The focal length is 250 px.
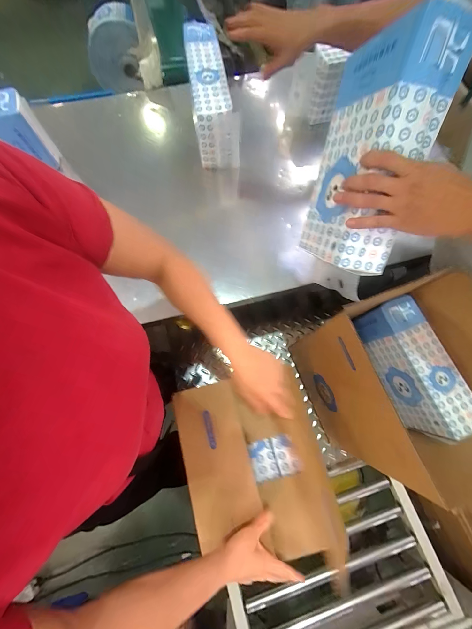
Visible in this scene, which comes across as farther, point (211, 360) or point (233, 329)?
point (211, 360)

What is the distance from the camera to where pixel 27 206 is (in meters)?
0.21

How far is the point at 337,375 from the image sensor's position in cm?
58.7

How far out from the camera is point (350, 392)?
547 millimetres

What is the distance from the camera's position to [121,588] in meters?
0.31

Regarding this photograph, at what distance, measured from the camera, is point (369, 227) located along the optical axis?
38.2 cm

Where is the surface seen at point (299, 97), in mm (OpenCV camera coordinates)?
(206, -707, 802)

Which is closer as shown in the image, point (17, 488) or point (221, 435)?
point (17, 488)

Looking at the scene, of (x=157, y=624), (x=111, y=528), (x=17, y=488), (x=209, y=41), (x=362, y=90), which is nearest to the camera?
(x=17, y=488)

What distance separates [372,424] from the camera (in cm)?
49.6

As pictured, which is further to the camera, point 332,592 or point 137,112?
point 137,112

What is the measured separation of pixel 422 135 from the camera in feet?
1.11

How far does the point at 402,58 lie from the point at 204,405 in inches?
25.69

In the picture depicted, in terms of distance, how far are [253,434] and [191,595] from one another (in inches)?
9.19

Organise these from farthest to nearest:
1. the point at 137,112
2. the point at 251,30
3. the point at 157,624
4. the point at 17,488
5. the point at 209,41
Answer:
the point at 137,112, the point at 209,41, the point at 251,30, the point at 157,624, the point at 17,488

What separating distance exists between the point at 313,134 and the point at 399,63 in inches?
19.55

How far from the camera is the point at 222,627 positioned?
1048mm

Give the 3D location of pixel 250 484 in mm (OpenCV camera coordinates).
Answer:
(27, 311, 450)

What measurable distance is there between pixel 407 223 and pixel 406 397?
472mm

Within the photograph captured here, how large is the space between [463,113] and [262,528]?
1.26 meters

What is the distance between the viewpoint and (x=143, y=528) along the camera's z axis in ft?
3.97

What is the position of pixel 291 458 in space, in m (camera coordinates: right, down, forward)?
(0.111, 0.287, 0.489)

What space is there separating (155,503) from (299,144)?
5.847 ft
